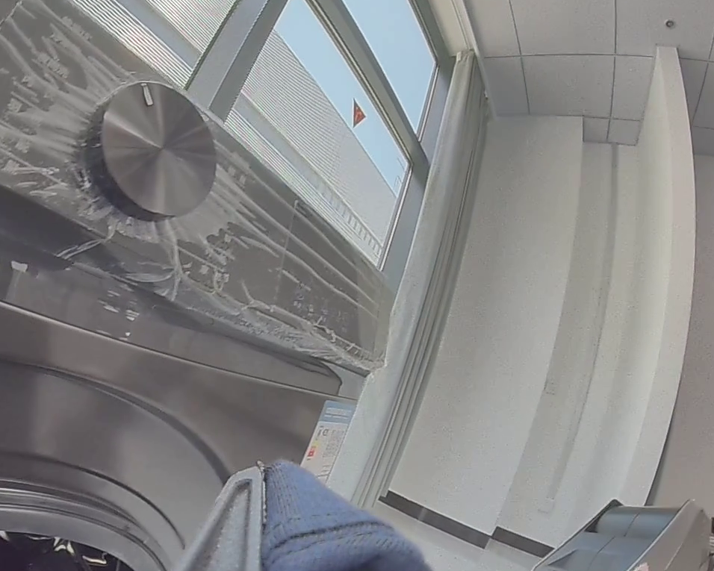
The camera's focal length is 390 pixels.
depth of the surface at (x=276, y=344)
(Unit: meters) 0.24 m
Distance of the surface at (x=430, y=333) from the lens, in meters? 2.27 m
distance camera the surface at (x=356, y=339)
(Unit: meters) 0.32 m
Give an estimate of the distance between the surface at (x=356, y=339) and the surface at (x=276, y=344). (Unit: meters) 0.10 m
